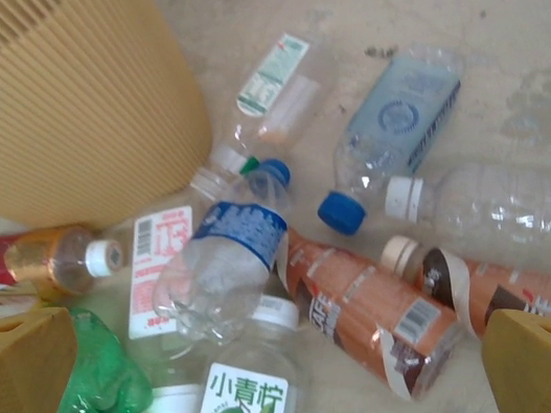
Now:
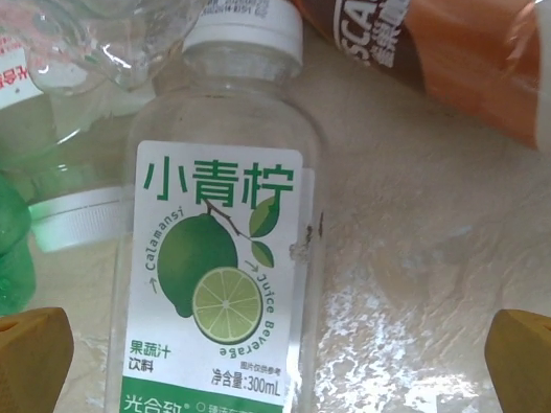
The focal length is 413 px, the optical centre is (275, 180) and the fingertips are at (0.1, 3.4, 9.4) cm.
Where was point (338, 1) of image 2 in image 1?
[310, 311]
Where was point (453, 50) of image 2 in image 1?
[353, 344]
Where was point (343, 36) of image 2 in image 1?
[313, 324]
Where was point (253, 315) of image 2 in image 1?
out of view
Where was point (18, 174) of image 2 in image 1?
[149, 370]
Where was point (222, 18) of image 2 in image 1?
[259, 309]
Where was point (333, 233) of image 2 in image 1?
out of view
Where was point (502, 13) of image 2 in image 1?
[367, 333]
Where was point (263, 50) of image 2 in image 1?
[276, 326]
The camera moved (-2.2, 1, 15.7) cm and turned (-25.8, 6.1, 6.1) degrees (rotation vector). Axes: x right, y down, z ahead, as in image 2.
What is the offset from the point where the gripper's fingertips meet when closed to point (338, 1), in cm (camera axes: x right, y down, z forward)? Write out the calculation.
Match in image 1: (310, 311)
Lens distortion: small
With the camera's turn undone = (310, 311) rotated by (25.8, -6.1, -6.1) degrees = (268, 119)
Disparity in y = 119 − 1 = 118 px
Pixels from centre = 119 − 180 = -61 px
Depth = (focal length × move down − pixels from centre × move ahead) ÷ disparity = (413 × 1 − (-61) × 15.7) ÷ 118 = (413 − (-957.7)) ÷ 118 = 1370.7 ÷ 118 = 11.6 cm
Right of the camera = (x − centre x) × depth ÷ focal length = (338 − 275) × 11.6 ÷ 413 = 1.8 cm
Down from the camera = (y − centre y) × depth ÷ focal length = (1 − 180) × 11.6 ÷ 413 = -5.0 cm
Offset = (right, down, depth) − fingertips = (1.8, -5.0, 11.6) − (0.1, 3.4, 9.4) = (1.7, -8.4, 2.2) cm
Would closing now pinch that exact spot? no
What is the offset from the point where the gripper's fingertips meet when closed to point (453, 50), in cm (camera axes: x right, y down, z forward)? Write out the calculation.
Match in image 1: (353, 344)
Lens distortion: small
With the camera's turn undone = (353, 344) rotated by (25.8, -6.1, -6.1) degrees = (310, 143)
Disparity in x = 310 − 453 = -143 px
Pixels from centre = 310 − 275 = 35 px
Depth = (focal length × move right − pixels from centre × move ahead) ÷ disparity = (413 × (-2.2) − 35 × 15.7) ÷ (-143) = (-908.6 − 549.5) ÷ (-143) = -1458.1 ÷ (-143) = 10.2 cm
Right of the camera = (x − centre x) × depth ÷ focal length = (453 − 275) × 10.2 ÷ 413 = 4.4 cm
Down from the camera = (y − centre y) × depth ÷ focal length = (50 − 180) × 10.2 ÷ 413 = -3.2 cm
Offset = (right, down, depth) − fingertips = (4.4, -3.2, 10.2) − (0.1, 3.4, 9.4) = (4.3, -6.6, 0.8) cm
Would closing now pinch that exact spot? no
